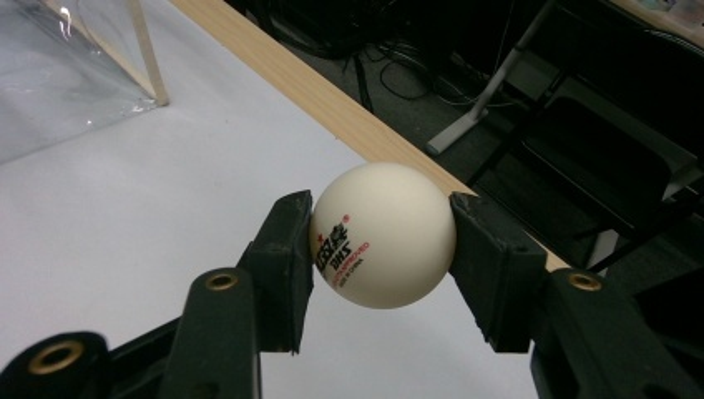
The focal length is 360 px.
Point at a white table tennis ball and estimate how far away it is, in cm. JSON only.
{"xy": [382, 221], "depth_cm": 8.4}
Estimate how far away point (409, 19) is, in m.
1.88
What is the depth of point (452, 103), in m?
1.71
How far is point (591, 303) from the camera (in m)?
0.06
